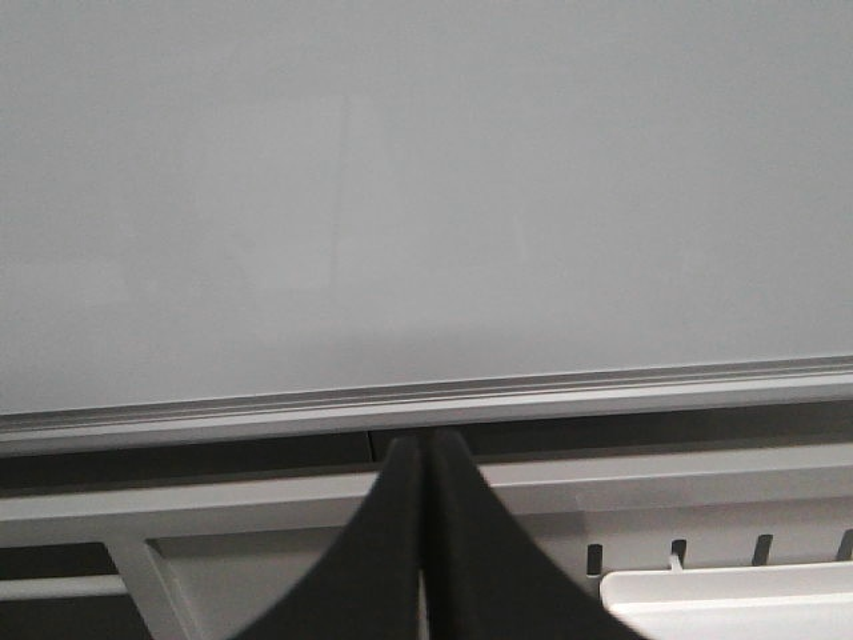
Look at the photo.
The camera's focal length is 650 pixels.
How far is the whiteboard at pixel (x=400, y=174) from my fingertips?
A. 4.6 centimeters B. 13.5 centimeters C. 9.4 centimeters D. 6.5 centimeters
B. 13.5 centimeters
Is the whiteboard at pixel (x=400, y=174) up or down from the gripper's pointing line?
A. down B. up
B. up
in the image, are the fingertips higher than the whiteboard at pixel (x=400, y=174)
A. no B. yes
A. no
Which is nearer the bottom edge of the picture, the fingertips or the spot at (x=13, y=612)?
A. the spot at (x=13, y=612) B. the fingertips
A. the spot at (x=13, y=612)
